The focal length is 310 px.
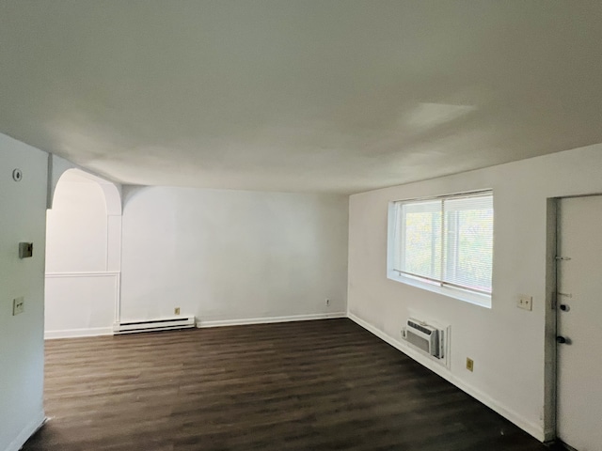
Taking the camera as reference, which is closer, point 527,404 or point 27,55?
point 27,55

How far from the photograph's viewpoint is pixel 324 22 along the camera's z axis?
839 mm

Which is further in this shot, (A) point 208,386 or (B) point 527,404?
(A) point 208,386

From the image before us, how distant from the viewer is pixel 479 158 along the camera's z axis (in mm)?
2455

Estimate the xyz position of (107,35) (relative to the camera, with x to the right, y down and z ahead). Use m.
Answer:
(-0.58, -0.57, 0.91)

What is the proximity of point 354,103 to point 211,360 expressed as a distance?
341 centimetres

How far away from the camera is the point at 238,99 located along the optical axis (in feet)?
4.47

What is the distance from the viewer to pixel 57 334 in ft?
14.0

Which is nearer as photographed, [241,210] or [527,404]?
[527,404]

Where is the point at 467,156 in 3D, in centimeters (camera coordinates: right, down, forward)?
(130, -54, 239)

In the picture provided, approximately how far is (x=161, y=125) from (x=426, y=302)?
3.26 metres

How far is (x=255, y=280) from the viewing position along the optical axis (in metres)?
5.09

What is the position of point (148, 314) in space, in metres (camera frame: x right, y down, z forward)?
(-2.31, 1.34, 4.62)

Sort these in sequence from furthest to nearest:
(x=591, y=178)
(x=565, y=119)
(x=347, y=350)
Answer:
(x=347, y=350) > (x=591, y=178) > (x=565, y=119)

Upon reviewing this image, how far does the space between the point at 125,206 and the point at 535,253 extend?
16.3 ft

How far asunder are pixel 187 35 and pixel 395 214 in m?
3.92

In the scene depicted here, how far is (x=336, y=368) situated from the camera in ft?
11.5

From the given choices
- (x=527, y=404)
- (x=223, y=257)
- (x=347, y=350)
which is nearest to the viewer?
(x=527, y=404)

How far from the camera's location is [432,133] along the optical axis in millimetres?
1811

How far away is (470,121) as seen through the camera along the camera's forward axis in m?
1.59

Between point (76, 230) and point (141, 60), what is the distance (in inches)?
168

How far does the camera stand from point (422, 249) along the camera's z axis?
13.0 feet

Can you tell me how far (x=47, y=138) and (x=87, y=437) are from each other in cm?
221
